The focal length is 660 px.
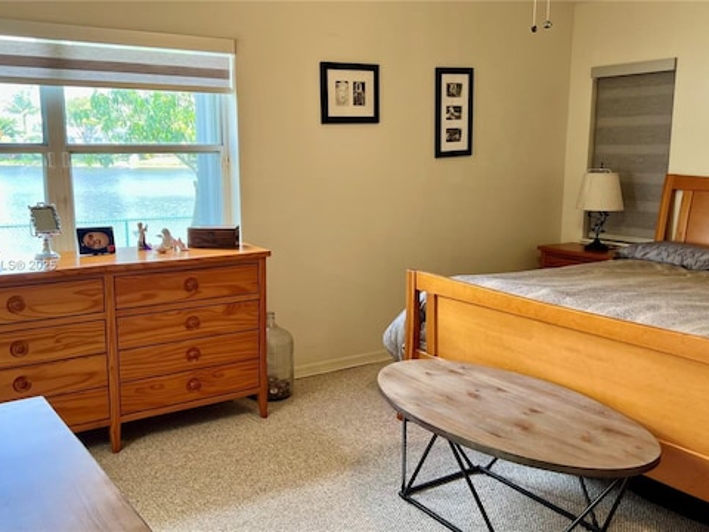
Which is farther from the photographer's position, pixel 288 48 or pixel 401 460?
pixel 288 48

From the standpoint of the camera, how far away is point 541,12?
4.47 m

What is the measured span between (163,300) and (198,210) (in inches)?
32.0

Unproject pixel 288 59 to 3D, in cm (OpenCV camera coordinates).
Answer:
(-36, -112, 358)

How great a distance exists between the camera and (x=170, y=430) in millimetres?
3075

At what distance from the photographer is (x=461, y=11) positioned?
416 centimetres

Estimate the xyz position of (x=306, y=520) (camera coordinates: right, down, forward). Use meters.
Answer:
(-0.17, 0.89, 2.32)

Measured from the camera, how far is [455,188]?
4.35m

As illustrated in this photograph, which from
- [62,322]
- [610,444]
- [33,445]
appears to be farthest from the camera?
[62,322]

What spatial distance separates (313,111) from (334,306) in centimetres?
114

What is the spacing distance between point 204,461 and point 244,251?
0.94 meters

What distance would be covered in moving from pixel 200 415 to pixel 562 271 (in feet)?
6.59

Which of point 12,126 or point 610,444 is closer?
point 610,444

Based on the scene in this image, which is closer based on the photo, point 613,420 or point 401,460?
point 613,420

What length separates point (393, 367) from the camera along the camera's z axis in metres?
2.63

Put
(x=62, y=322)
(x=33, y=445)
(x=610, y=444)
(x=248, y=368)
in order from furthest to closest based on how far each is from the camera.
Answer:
(x=248, y=368)
(x=62, y=322)
(x=610, y=444)
(x=33, y=445)

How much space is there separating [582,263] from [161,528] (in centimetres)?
289

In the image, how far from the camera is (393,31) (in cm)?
392

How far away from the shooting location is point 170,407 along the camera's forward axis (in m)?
2.97

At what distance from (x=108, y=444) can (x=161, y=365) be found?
43cm

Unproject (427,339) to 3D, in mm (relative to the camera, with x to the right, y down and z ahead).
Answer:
(337, 338, 3075)

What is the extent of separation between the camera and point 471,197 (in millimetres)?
4437

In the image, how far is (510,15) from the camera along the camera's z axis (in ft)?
14.4
